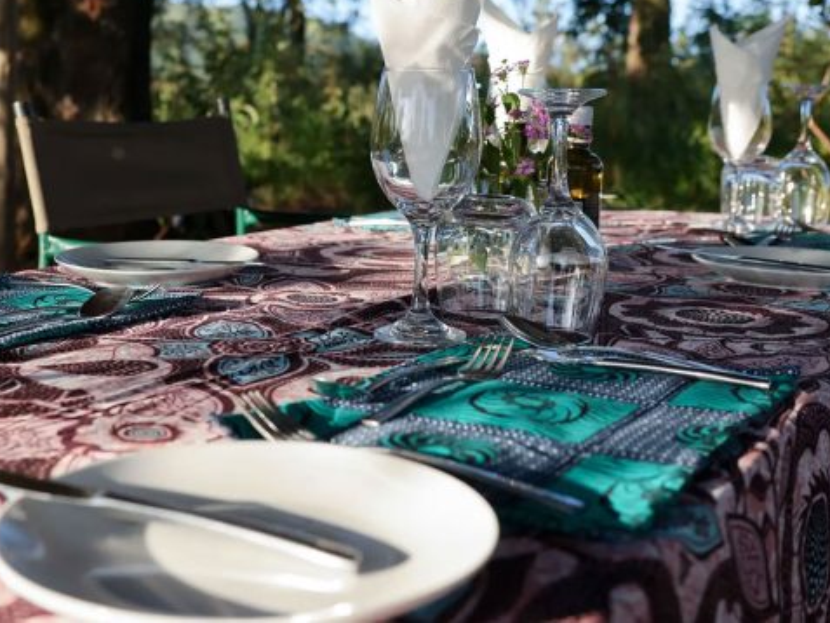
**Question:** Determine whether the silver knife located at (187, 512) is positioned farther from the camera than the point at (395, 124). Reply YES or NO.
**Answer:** NO

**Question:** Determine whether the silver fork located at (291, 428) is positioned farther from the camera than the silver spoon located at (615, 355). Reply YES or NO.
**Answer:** NO

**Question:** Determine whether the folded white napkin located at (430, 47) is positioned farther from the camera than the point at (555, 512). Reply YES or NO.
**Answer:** YES

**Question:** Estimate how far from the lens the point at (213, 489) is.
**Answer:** 87.8 centimeters

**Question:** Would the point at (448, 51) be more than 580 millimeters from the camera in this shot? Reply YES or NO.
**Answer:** YES

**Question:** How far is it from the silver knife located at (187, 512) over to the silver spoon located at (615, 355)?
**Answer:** 42.2 centimeters

